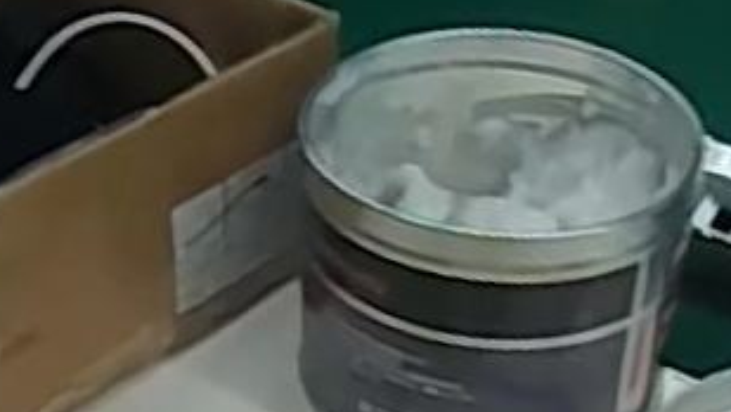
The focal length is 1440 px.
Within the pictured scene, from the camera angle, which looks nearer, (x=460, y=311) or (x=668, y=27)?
(x=460, y=311)

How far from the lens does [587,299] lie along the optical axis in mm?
449

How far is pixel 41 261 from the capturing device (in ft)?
1.474

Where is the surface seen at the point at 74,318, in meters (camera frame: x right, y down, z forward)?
(-0.096, 0.037, 0.474)

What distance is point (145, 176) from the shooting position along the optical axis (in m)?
0.474

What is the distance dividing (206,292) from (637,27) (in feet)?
1.889

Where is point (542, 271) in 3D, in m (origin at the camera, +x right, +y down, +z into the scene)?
(0.054, 0.020, 0.447)

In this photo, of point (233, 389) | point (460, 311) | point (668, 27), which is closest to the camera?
point (460, 311)

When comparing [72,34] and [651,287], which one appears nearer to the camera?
[651,287]

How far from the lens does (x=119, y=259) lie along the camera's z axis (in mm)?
480

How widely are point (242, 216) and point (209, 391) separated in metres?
0.064

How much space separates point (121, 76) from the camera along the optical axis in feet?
1.943

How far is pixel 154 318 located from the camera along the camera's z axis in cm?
50.6

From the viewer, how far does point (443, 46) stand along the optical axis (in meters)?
0.497

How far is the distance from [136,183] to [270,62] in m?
0.066

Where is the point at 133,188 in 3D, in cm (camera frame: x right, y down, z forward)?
(-7.6, -0.6, 47.1)

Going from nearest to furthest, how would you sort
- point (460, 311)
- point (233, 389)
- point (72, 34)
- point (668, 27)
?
point (460, 311) < point (233, 389) < point (72, 34) < point (668, 27)

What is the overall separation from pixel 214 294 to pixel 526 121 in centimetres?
13.2

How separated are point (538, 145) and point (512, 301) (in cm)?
10.7

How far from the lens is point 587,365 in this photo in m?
0.473

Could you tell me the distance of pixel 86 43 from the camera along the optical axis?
58.4 centimetres

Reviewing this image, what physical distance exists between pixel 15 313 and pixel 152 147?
7.0cm

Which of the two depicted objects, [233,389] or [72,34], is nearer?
[233,389]
